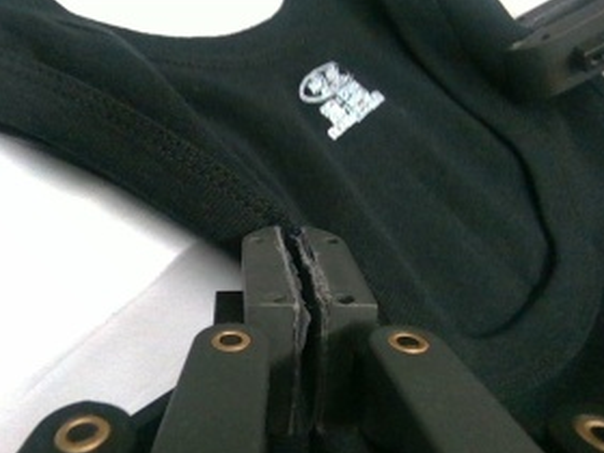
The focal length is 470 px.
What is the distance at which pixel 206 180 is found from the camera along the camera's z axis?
3.91 inches

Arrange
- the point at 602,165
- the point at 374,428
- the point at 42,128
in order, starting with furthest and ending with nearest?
the point at 602,165, the point at 42,128, the point at 374,428

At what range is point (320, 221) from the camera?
0.125m

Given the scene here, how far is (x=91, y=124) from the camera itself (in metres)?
0.093

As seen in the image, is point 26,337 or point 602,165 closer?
point 26,337

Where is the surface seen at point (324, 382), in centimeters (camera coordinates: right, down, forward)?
(0.4, 2.6, 7.9)

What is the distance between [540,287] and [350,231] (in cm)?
6.3

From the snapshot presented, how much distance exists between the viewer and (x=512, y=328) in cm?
12.7

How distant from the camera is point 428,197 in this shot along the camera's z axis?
0.490 ft

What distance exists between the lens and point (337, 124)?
0.151m

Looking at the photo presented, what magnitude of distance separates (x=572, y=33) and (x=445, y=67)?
40mm

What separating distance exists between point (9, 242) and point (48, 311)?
0.019 m

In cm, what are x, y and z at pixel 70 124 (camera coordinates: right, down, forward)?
(-4.8, -2.1, 9.2)

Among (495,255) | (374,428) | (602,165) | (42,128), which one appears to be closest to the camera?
(374,428)

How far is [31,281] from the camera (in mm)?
96

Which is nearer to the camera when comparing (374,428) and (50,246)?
(374,428)

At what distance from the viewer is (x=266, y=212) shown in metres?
0.105

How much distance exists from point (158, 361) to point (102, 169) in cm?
4.3

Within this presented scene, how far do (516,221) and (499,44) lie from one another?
6.6cm

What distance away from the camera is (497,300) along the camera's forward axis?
0.134m

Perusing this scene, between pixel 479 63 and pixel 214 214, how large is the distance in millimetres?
137

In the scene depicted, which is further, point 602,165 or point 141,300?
point 602,165

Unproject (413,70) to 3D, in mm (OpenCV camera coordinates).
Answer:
(41, -59, 185)
